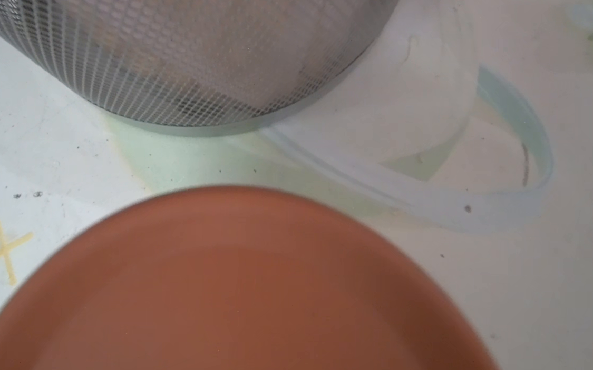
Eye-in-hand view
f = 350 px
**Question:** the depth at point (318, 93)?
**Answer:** 17 centimeters

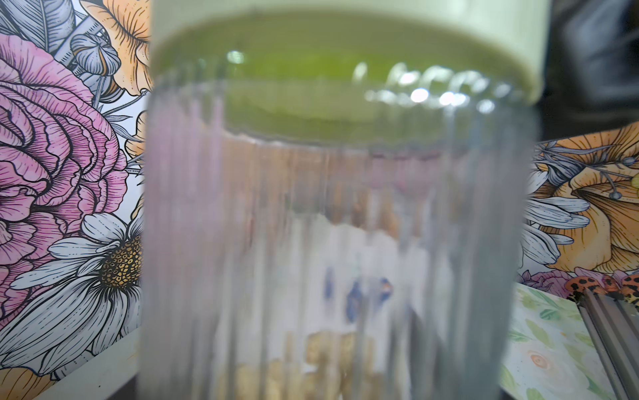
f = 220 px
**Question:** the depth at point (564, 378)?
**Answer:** 36 centimeters

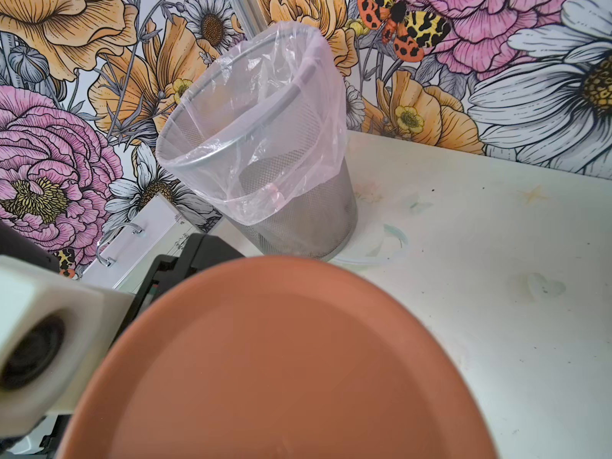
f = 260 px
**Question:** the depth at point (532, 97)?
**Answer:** 39 centimeters

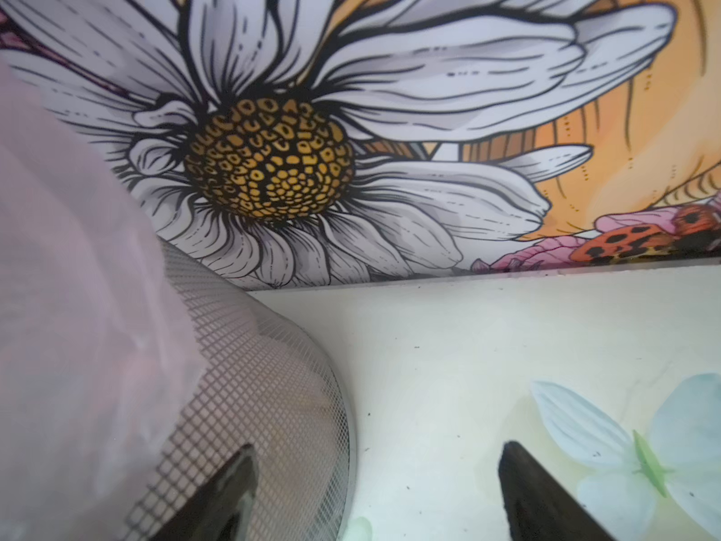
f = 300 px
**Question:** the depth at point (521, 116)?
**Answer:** 13 centimeters

